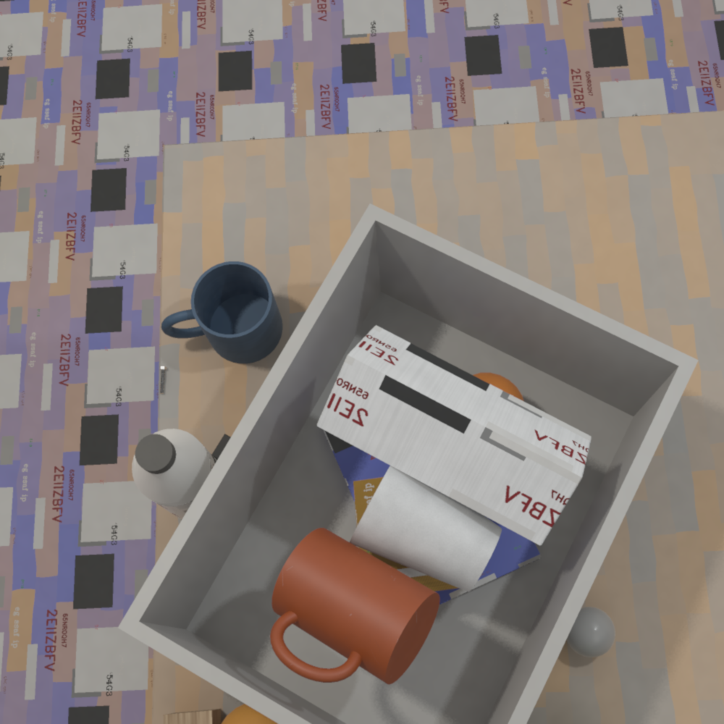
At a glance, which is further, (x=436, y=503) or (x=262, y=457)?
(x=262, y=457)

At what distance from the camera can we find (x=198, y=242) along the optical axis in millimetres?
1027

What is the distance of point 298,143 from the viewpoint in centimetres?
105.5

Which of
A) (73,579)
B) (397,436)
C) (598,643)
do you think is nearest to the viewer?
(397,436)

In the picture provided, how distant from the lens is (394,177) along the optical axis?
3.407 ft

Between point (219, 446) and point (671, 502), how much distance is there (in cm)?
43.0

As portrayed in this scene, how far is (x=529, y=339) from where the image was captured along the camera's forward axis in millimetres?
906

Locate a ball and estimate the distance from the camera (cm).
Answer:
(591, 633), 85.2 cm

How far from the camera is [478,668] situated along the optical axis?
0.886 meters

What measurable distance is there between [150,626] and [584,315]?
1.390 feet

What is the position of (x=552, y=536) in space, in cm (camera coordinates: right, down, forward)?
(17.8, 16.2, 91.8)

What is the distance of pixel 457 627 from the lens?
0.898 metres

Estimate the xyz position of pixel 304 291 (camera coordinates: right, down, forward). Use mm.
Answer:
(-59, -72, 1005)

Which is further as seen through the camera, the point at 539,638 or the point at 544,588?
the point at 544,588

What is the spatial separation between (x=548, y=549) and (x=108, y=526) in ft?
3.812

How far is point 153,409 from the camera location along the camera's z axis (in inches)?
76.00

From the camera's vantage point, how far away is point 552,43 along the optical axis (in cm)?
213.4

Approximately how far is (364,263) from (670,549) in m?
0.387
